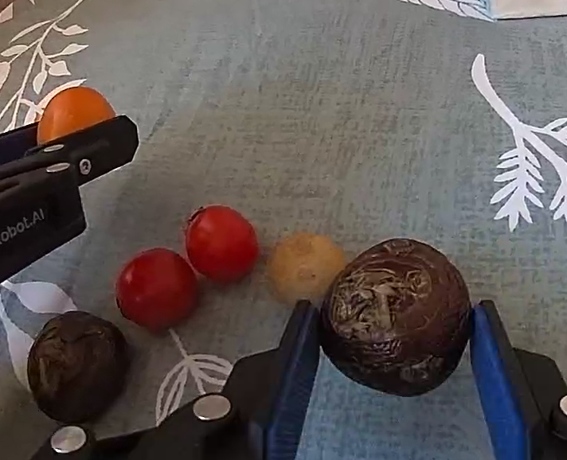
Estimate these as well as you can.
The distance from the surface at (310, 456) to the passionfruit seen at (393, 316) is 5.9 cm.
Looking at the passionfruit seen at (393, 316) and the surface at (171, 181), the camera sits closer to the passionfruit seen at (393, 316).
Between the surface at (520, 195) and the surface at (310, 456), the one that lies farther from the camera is the surface at (520, 195).
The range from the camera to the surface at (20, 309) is 19.8 cm.
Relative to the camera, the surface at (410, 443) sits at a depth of 13.2 cm.
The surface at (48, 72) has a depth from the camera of 31.9 cm.
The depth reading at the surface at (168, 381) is 16.4 cm.
